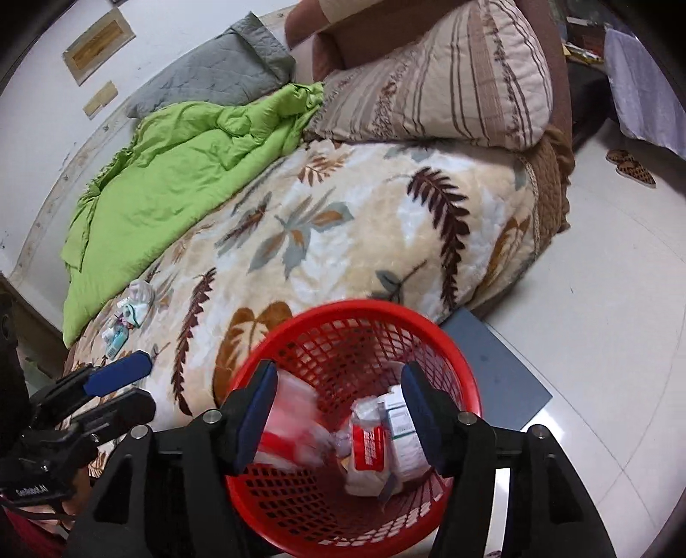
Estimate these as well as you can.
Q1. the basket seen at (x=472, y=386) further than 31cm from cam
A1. nope

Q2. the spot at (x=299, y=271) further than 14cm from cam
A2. yep

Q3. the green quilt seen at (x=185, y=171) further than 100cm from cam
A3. nope

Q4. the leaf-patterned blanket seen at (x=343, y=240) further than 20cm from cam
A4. yep

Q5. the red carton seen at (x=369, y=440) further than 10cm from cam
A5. yep

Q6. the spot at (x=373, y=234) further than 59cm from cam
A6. nope

